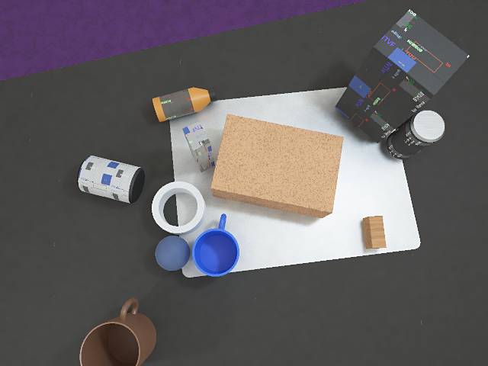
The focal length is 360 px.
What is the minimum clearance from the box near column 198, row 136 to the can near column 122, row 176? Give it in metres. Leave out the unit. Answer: 0.103
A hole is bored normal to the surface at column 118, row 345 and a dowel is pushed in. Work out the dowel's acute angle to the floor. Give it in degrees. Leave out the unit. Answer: 90
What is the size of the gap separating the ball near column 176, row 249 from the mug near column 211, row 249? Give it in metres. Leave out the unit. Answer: 0.010
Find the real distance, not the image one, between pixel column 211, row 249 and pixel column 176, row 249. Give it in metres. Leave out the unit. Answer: 0.086
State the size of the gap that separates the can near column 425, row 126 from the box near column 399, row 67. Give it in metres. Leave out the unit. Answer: 0.006
